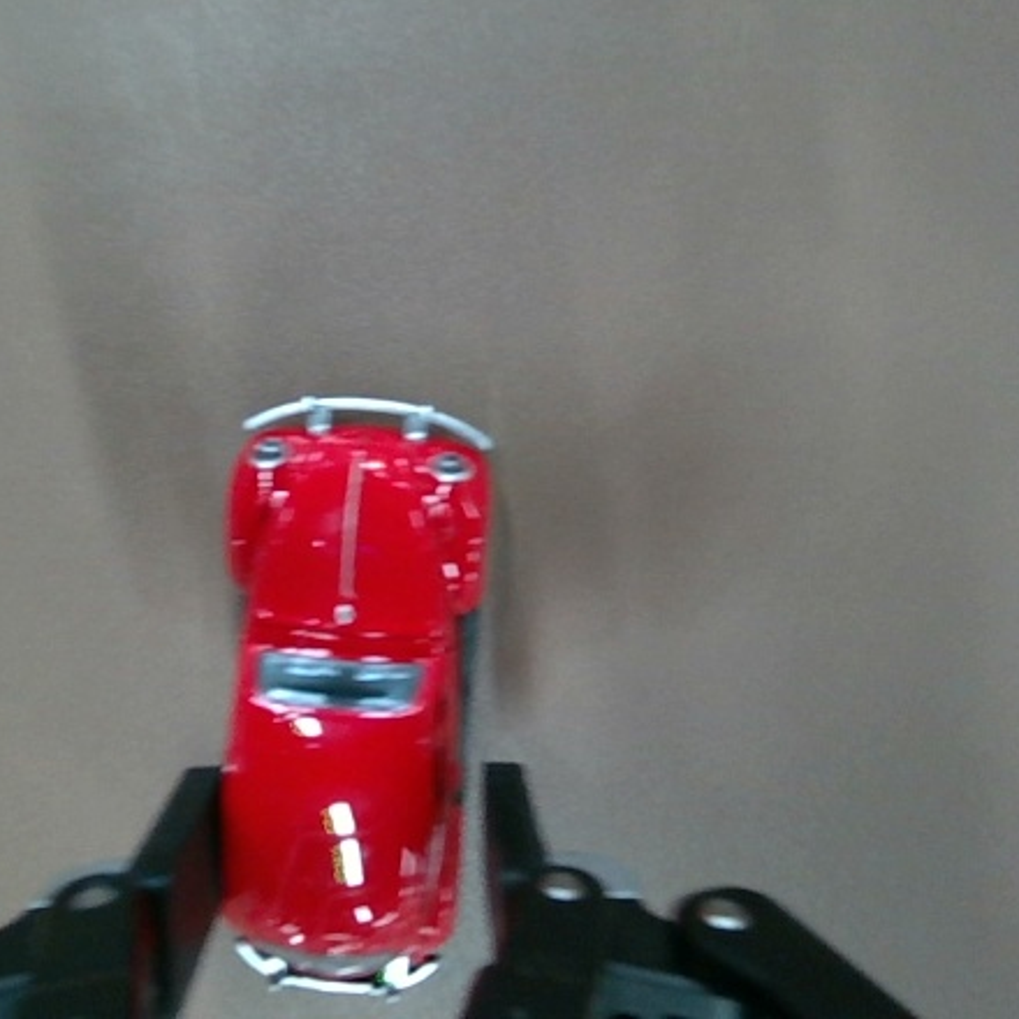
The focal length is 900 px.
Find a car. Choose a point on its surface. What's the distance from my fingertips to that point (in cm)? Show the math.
Where the fingertips would meet: at (358, 812), depth ~ 16.4 cm
Car: at (357, 503), depth ~ 14.4 cm
Forward = object depth - fingertip depth = 14.4 - 16.4 = -2.0 cm
Right of the fingertips ~ 0.1 cm
Down from the fingertips ~ -5.7 cm
Straight-line distance = sqrt(forward**2 + right**2 + down**2) = sqrt((-2.0)**2 + 0.1**2 + (-5.7)**2) = 6.0 cm
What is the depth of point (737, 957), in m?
0.099
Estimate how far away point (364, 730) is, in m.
0.138
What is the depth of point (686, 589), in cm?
17.0
